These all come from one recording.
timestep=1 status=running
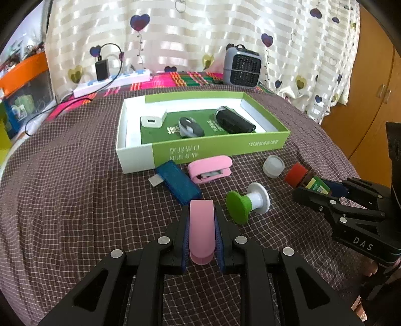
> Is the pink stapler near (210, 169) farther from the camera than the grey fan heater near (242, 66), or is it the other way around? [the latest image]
The grey fan heater.
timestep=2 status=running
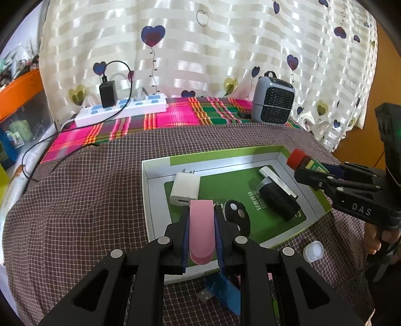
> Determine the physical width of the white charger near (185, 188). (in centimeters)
3.2 centimetres.
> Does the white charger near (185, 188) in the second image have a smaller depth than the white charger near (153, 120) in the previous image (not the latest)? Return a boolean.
True
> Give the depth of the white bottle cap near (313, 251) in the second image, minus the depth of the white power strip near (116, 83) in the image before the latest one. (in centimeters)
-22.2 centimetres.
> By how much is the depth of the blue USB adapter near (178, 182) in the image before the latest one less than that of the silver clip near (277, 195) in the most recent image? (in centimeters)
2.7 centimetres.
